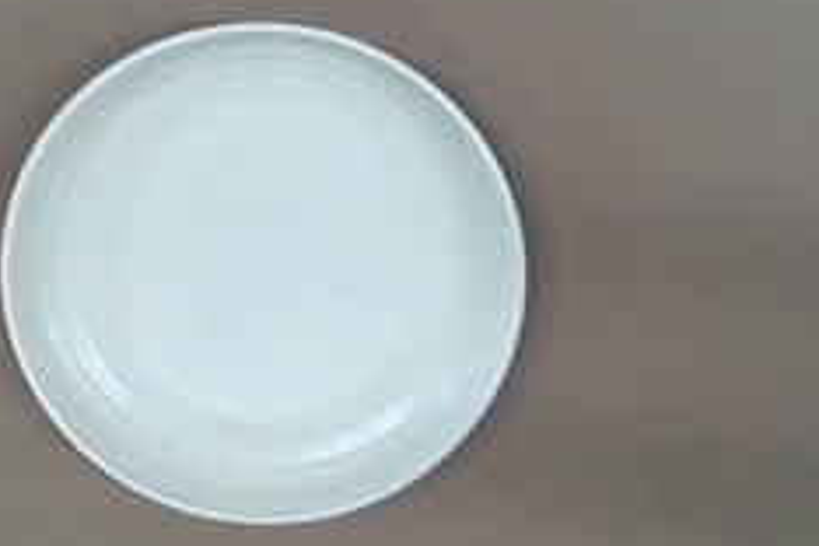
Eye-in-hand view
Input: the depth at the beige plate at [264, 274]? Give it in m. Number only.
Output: 0.537
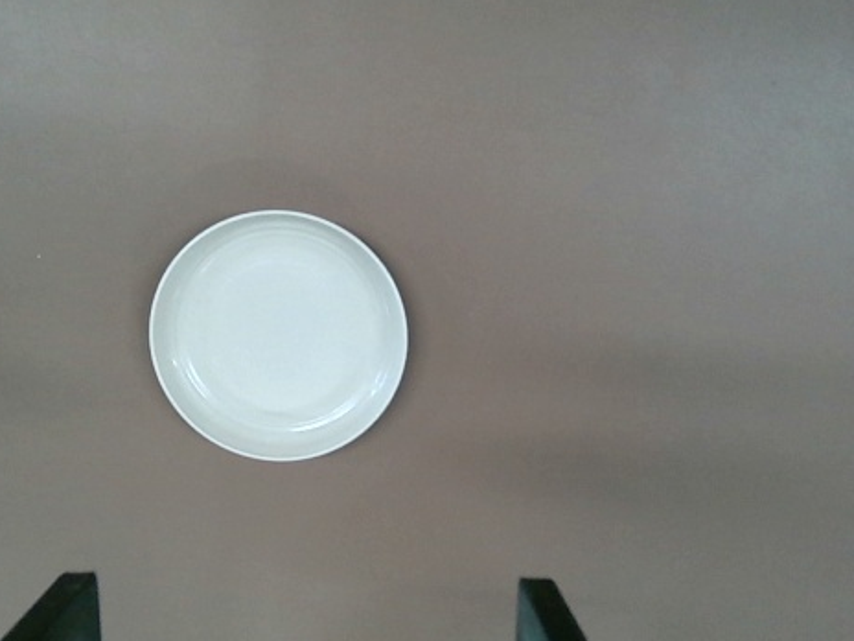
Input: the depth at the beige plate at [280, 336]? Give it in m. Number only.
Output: 0.571
